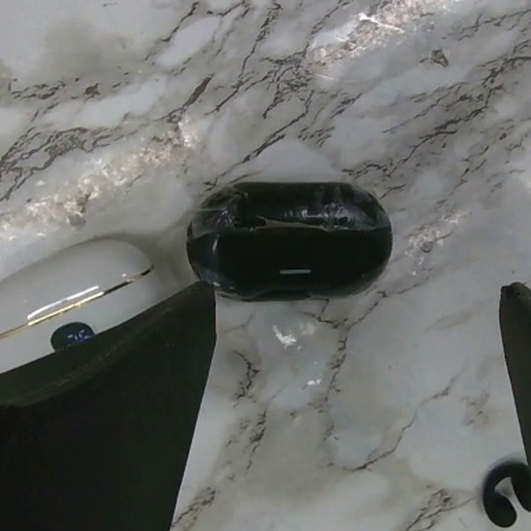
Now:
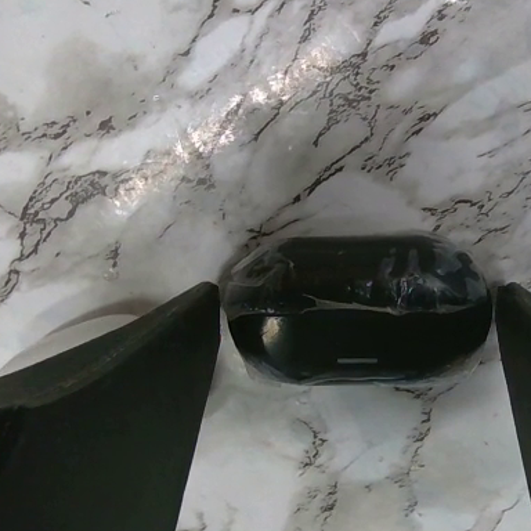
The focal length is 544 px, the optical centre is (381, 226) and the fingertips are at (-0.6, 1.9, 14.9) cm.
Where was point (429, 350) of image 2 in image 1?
[350, 264]
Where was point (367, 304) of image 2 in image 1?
[305, 223]
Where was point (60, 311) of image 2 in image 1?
[22, 254]
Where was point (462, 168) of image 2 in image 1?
[372, 139]
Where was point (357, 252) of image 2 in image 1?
[299, 189]
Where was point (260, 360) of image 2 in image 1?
[215, 272]
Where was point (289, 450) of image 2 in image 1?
[226, 381]
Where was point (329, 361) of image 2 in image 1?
[273, 273]
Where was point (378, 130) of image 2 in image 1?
[311, 109]
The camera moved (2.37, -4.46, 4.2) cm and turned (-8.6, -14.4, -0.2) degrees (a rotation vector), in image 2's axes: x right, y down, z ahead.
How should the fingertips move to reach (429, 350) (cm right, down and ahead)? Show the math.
In image 1: (350, 264)
Lens distortion: small
With the camera's turn undone = (350, 264) rotated by (8.6, 14.4, 0.2) degrees = (488, 182)
Parallax in y = 182 - 350 = -168 px
Pixels from centre = 182 - 226 = -44 px
Depth = (focal length * move down - pixels from centre * move ahead) / parallax = (544 * (-4.46) - (-44) * 4.2) / (-168) = (-2426.24 - (-184.8)) / (-168) = -2241.44 / (-168) = 13.3 cm
Right of the camera = (x - centre x) * depth / focal length = (429 - 381) * 13.3 / 544 = 1.2 cm
Down from the camera = (y - centre y) * depth / focal length = (350 - 226) * 13.3 / 544 = 3.0 cm
Offset = (right, down, depth) - fingertips = (1.2, 3.0, 13.3) - (-0.6, 1.9, 14.9) = (1.8, 1.1, -1.6) cm
If I closed now, would that point be between the fingertips? yes
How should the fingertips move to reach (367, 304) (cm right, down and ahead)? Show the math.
In image 1: (305, 223)
Lens distortion: small
With the camera's turn undone = (305, 223) rotated by (8.6, 14.4, 0.2) degrees = (443, 140)
Parallax in y = 140 - 304 = -164 px
Pixels from centre = 140 - 226 = -86 px
Depth = (focal length * move down - pixels from centre * move ahead) / parallax = (544 * (-4.46) - (-86) * 4.2) / (-164) = (-2426.24 - (-361.2)) / (-164) = -2065.04 / (-164) = 12.6 cm
Right of the camera = (x - centre x) * depth / focal length = (367 - 381) * 12.6 / 544 = -0.3 cm
Down from the camera = (y - centre y) * depth / focal length = (304 - 226) * 12.6 / 544 = 1.8 cm
Offset = (right, down, depth) - fingertips = (-0.3, 1.8, 12.6) - (-0.6, 1.9, 14.9) = (0.3, -0.1, -2.3) cm
If I closed now, would that point be between the fingertips? no
